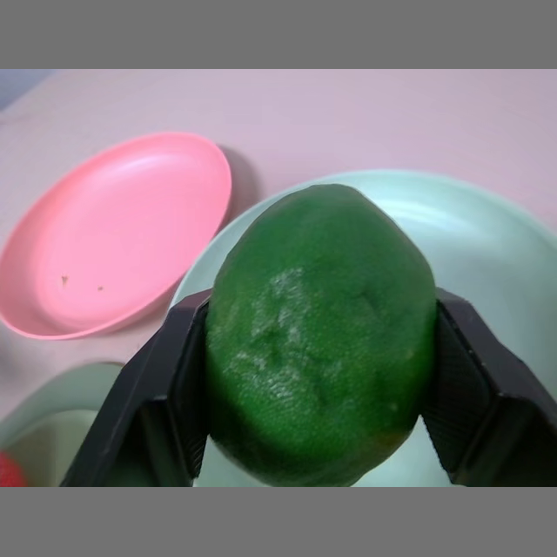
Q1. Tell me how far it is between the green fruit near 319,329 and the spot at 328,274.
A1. 11 mm.

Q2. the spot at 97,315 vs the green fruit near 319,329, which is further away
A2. The spot at 97,315.

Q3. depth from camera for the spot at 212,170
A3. 283 mm.

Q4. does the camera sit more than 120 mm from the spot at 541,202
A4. Yep.

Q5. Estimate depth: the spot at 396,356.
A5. 65 mm.

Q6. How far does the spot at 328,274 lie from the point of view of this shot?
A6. 65 mm.

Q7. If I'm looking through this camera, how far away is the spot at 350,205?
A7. 77 mm.

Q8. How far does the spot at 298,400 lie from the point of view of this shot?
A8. 60 mm.

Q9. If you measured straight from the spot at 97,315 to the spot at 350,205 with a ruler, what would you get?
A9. 216 mm.

